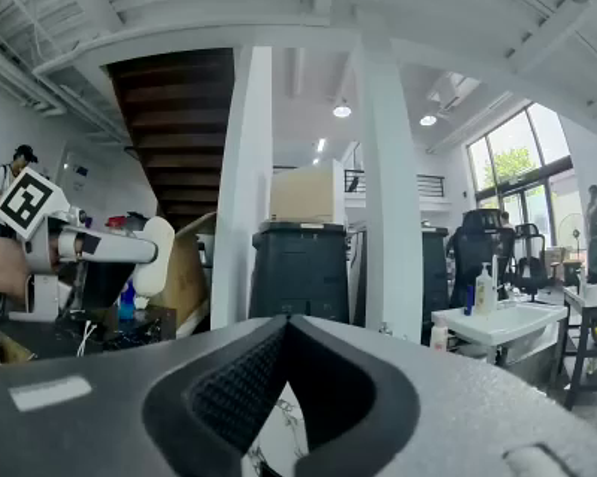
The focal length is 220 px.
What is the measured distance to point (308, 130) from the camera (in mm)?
6080

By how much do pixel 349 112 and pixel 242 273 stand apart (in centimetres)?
572.9

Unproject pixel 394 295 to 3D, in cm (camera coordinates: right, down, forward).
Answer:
(44.2, 27.1, 100.4)

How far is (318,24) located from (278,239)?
1.43m

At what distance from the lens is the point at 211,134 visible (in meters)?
2.11

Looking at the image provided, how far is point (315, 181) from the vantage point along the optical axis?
2.48 m

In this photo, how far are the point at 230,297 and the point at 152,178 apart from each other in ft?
7.06

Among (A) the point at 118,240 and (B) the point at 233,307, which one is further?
(B) the point at 233,307

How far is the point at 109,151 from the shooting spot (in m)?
2.90

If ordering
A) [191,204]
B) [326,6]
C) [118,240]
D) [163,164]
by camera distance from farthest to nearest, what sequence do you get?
[191,204], [163,164], [326,6], [118,240]

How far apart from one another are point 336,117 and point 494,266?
618.8 cm

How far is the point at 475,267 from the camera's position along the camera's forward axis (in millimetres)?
1367

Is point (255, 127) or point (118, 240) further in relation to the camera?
point (255, 127)

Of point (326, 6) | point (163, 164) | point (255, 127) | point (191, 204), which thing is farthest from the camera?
point (191, 204)

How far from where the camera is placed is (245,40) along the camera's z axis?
4.018 feet

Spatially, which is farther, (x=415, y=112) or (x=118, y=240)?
(x=415, y=112)

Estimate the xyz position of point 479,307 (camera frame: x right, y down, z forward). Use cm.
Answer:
(106.2, 43.4, 112.9)

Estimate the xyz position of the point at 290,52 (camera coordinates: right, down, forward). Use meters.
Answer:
(-0.161, -4.340, 4.261)

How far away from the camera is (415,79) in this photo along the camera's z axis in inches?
169.71

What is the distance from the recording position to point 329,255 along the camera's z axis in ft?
4.23

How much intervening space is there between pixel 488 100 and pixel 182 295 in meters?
6.93

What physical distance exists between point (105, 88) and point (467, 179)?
8002 millimetres

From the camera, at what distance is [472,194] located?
5528 millimetres
